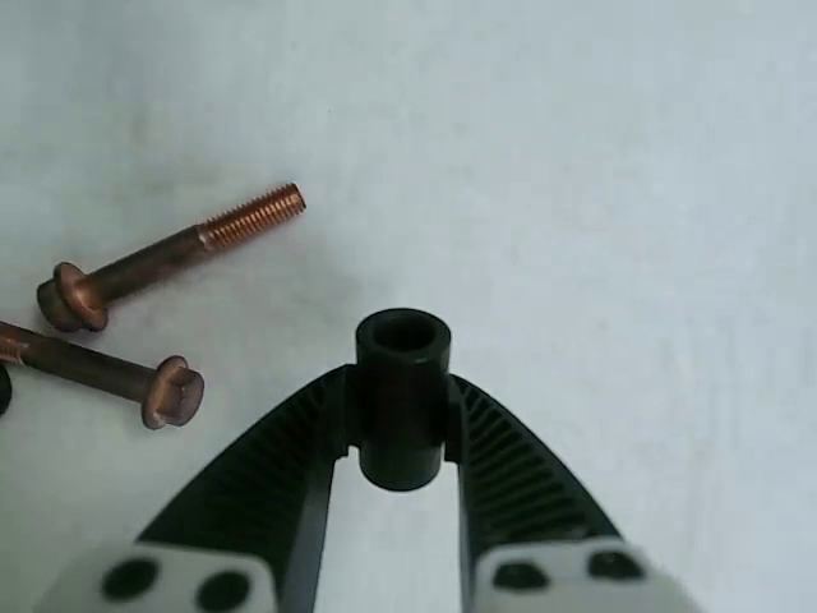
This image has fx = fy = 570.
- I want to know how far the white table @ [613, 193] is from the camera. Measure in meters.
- 0.171 meters
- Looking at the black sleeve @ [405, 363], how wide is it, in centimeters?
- 2.1 centimeters
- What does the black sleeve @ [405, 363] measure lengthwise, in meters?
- 0.042 meters
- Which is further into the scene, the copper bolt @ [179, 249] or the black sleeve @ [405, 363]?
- the copper bolt
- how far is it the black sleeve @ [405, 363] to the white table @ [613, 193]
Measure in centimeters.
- 9.3 centimeters
